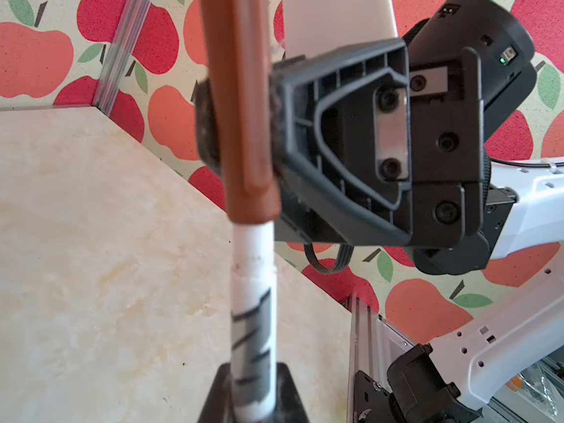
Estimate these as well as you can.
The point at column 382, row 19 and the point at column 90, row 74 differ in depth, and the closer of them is the point at column 382, row 19.
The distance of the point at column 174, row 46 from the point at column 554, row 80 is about 71.0 cm.
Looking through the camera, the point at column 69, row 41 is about 59.6 cm away.
